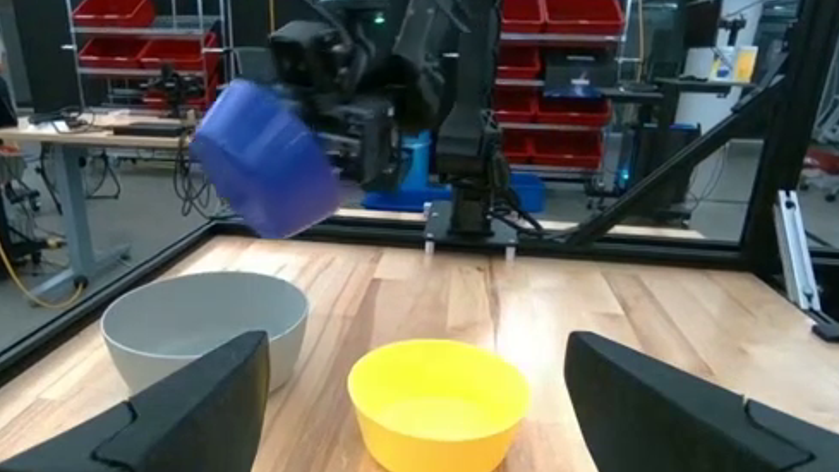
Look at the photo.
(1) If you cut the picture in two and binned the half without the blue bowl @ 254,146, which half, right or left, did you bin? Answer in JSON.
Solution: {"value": "right"}
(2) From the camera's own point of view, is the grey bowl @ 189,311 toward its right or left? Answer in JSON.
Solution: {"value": "left"}
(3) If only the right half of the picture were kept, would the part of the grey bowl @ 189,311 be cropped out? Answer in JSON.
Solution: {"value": "yes"}
